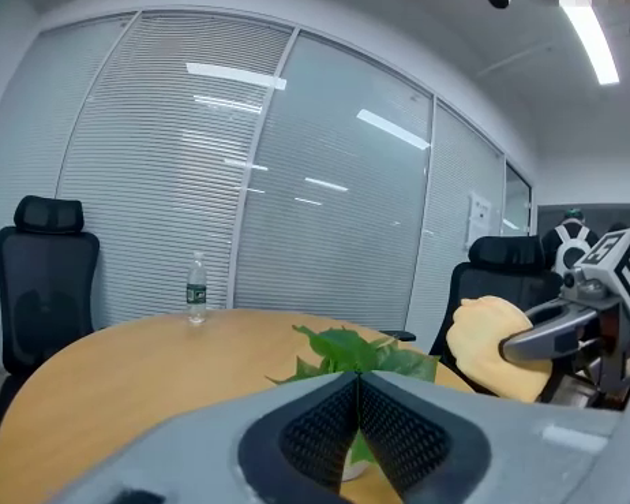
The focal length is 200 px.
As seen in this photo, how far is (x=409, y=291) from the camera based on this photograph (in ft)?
4.104

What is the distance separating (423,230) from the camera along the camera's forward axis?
4.144ft

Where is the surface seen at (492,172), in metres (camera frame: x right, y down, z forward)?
(1.659, -0.824, 1.477)

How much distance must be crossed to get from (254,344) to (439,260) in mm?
1338

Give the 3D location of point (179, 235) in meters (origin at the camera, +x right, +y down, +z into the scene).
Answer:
(-0.634, -0.084, 0.916)

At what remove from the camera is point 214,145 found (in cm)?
93.9

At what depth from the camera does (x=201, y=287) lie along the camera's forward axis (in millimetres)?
646

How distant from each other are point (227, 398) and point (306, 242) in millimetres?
819

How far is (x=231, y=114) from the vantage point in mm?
946

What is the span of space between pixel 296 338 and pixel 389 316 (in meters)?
0.817

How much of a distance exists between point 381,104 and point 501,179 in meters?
1.502

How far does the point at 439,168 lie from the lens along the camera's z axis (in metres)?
1.288

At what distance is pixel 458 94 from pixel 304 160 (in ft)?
5.417

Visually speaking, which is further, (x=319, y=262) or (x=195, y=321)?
(x=319, y=262)

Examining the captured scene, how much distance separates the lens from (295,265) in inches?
41.68

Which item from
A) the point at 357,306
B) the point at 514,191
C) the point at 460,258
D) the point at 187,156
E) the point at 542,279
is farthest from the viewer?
the point at 514,191

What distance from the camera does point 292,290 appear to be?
105.8 cm

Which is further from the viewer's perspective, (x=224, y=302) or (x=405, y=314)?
(x=405, y=314)

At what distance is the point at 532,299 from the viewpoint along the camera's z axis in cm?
47.4

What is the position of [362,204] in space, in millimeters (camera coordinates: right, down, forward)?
(261, -276, 1140)

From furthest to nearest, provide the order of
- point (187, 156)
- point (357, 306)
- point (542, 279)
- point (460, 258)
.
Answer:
point (460, 258) → point (357, 306) → point (187, 156) → point (542, 279)

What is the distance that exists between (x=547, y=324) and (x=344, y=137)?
122.4 cm

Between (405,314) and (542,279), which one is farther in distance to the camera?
(405,314)
